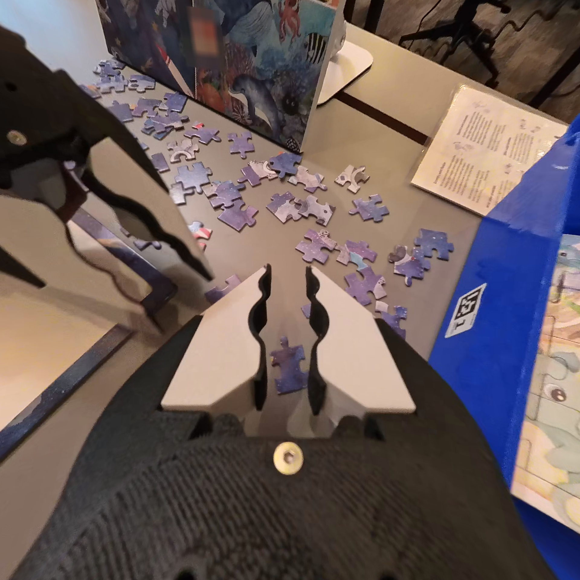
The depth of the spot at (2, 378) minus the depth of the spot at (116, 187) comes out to 0.037 m.
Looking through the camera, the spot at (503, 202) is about 0.224 m away.
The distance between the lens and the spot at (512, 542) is 0.043 m.
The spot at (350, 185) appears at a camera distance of 0.264 m.
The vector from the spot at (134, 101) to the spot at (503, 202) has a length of 0.418 m.
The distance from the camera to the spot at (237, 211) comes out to 0.242 m.
